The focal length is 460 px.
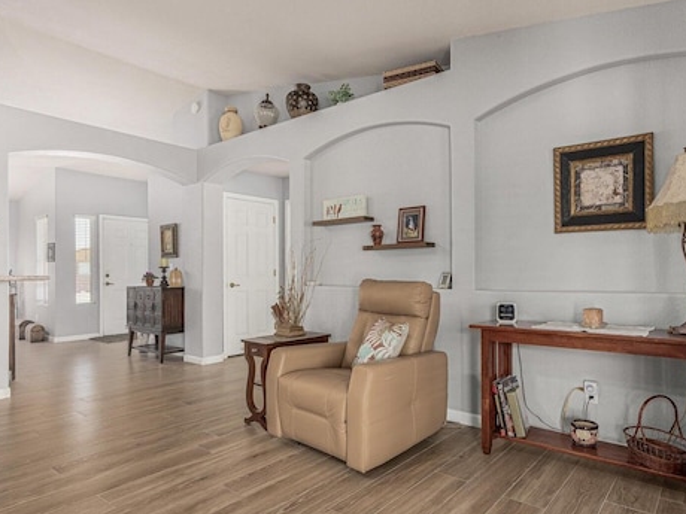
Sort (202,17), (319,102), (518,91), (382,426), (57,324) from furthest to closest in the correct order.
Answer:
(57,324) > (319,102) > (202,17) > (518,91) > (382,426)

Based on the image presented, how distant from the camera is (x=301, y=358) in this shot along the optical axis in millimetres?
3066

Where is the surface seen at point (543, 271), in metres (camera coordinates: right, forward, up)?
(1.38, 3.01, -0.10)

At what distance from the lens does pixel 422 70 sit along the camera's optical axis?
371 cm

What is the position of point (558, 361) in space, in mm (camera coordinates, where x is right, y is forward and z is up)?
(1423, 2860, -688)

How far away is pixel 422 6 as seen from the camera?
311 cm

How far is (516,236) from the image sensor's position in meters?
3.14

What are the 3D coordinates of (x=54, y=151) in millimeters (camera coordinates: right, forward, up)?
(-2795, 4785, 1029)

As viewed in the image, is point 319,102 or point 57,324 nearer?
point 319,102

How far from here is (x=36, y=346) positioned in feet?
24.9

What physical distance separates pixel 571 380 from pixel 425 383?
960mm

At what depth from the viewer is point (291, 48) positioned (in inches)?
158

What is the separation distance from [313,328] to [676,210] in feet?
10.3

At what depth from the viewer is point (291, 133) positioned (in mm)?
4682

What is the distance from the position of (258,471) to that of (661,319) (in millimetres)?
2467

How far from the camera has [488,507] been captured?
6.85 ft

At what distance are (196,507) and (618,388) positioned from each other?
244cm

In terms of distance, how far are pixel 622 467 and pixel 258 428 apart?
2.38 m

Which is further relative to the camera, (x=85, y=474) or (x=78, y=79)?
(x=78, y=79)

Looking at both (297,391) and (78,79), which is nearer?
(297,391)

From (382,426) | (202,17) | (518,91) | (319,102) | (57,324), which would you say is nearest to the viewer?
(382,426)

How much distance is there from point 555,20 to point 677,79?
2.87 feet

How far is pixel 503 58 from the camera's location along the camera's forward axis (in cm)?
318
